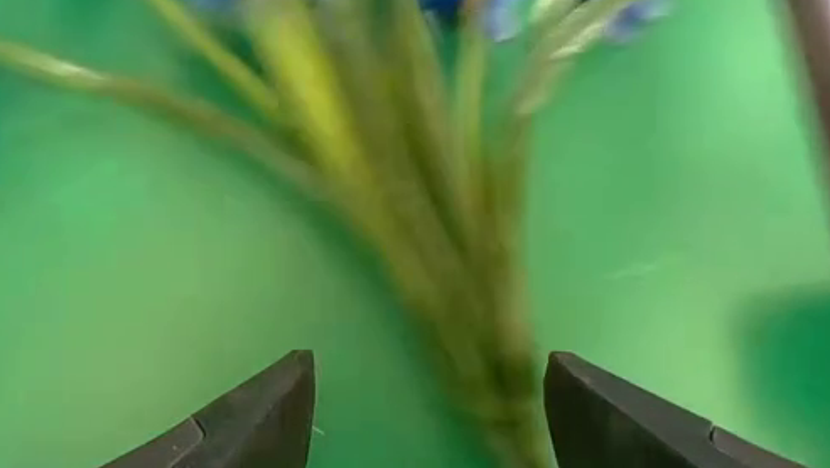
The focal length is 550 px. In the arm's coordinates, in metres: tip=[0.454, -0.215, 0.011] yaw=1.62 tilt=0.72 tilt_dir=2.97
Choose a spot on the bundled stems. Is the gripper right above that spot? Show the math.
Bundled stems: pixel (469, 337)
Going straight down, the gripper lands at: (400, 385)
Offset right in the picture ≈ 0.015 m
Offset up in the picture ≈ 0.010 m
Picture right, in the arm's axes = (cos(yaw), sin(yaw)) = (cos(1.62), sin(1.62)) = (-0.049, 0.999)
Picture up, in the arm's axes = (-sin(yaw), cos(yaw)) = (-0.999, -0.049)
Move = offset right × picture right + offset up × picture up = 0.015 × (-0.049, 0.999) + 0.010 × (-0.999, -0.049) = (-0.011, 0.014) m
Target = tip + move = (0.454, -0.215) + (-0.011, 0.014) = (0.443, -0.201) m
Distance to move = √((-0.011)² + 0.014²) = 0.018 m
Lined up (within 0.02 m)? 0.018 < 0.02, so yes
